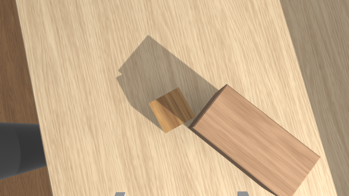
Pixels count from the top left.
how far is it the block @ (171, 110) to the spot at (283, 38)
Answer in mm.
190 mm

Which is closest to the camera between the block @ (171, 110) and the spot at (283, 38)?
the block @ (171, 110)

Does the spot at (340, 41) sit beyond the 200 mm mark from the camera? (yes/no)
yes

